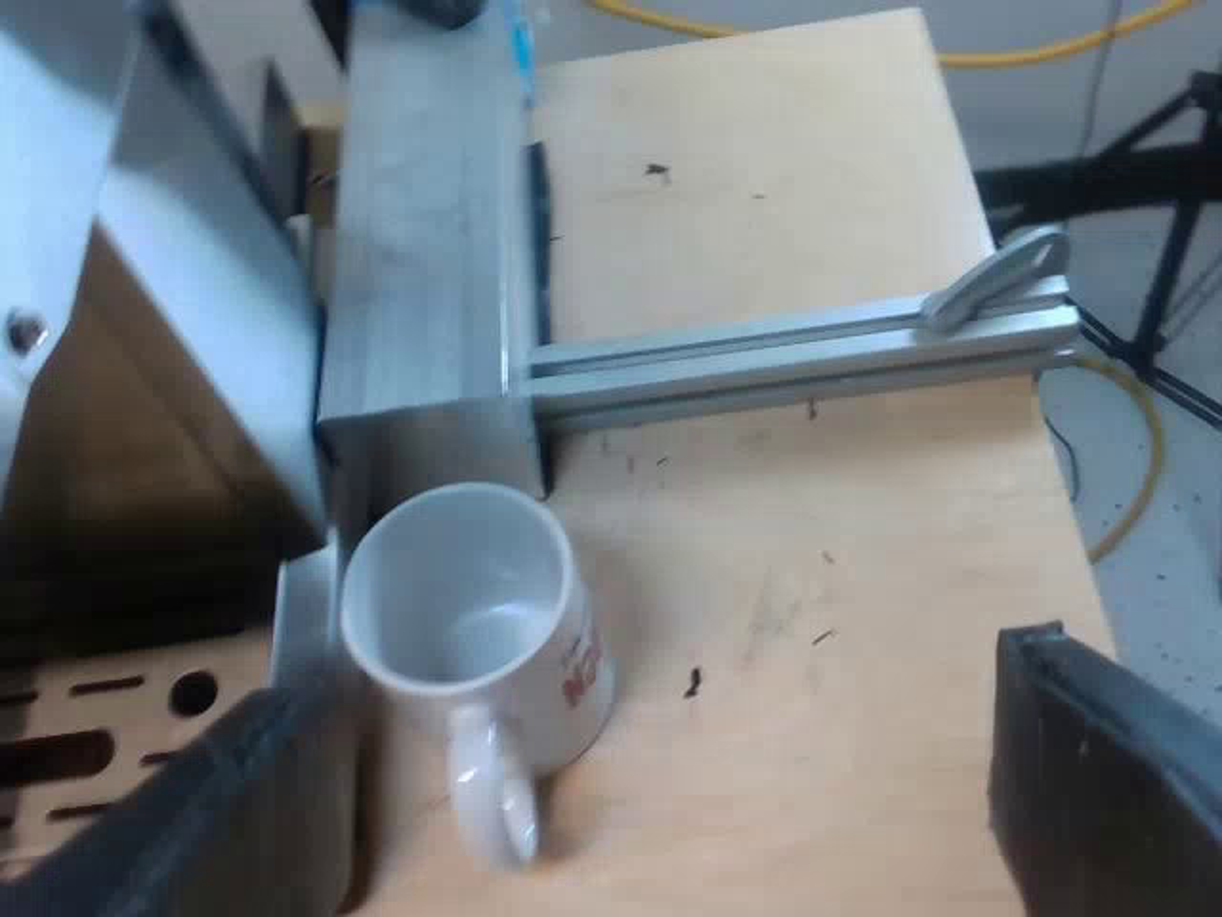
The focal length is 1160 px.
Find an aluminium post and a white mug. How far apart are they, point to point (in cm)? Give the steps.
Aluminium post: at (421, 249), depth ≈ 51.3 cm
White mug: at (478, 623), depth ≈ 47.0 cm
Offset in the image plane ≈ 16.2 cm
Depth offset = 51.3 - 47.0 = 4.3 cm
Straight-line distance = √(offset in the image plane² + depth offset²) = √(16.2² + 4.3²) = 16.8 cm
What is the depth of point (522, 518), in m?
0.42
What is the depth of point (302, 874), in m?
0.10
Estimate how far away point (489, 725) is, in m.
0.38
